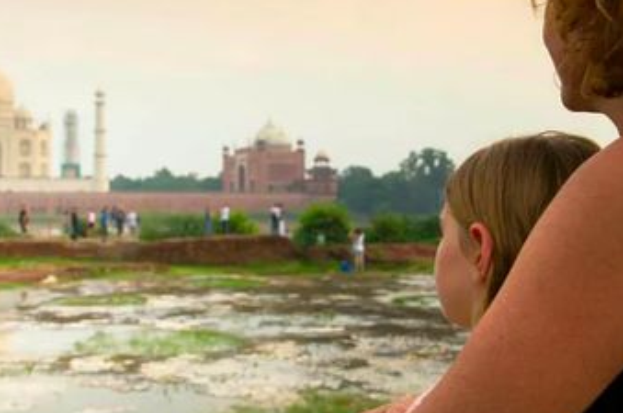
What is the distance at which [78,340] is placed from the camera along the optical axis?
302 inches

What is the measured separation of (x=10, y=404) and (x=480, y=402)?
4.89 metres

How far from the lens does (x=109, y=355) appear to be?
6926 millimetres

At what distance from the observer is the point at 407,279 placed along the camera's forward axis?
15.0 metres

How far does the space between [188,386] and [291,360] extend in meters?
1.24

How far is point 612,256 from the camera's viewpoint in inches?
26.8

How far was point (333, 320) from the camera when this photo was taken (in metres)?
9.38

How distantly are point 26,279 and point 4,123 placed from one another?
133 ft

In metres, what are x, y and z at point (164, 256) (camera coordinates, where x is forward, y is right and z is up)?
(17.77, -2.75, -0.93)

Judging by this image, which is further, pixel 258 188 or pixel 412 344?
pixel 258 188

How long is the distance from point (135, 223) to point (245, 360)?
20946 millimetres

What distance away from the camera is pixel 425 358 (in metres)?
6.90

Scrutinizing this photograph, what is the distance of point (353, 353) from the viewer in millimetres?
7145

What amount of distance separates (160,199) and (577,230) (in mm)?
47401

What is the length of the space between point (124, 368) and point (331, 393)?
162 cm

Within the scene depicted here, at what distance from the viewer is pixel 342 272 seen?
16356mm

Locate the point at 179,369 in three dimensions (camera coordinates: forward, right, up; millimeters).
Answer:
(6327, -879, -1083)

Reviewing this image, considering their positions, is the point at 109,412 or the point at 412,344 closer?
the point at 109,412

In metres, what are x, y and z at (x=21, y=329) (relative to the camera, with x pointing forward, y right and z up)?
(8.36, -2.57, -1.09)

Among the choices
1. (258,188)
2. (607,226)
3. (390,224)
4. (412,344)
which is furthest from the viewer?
(258,188)

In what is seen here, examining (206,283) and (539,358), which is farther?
(206,283)

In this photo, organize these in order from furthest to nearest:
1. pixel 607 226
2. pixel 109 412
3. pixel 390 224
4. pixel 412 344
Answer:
pixel 390 224 → pixel 412 344 → pixel 109 412 → pixel 607 226

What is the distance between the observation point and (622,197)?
0.68 m
